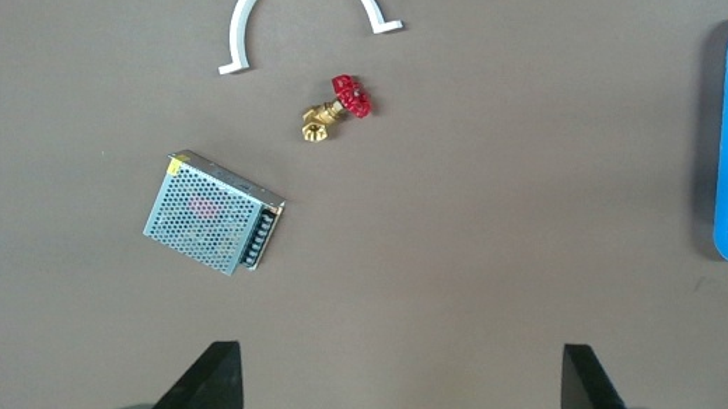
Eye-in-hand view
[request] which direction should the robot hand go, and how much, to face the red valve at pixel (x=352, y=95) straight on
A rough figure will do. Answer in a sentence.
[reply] To line the gripper up with the red valve at pixel (x=352, y=95), it should move 3in to the left and 4in up.
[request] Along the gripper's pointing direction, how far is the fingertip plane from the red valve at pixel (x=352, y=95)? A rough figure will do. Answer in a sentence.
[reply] Moving straight along its axis, the tool tip reaches the level of the red valve at pixel (x=352, y=95) after 16in.
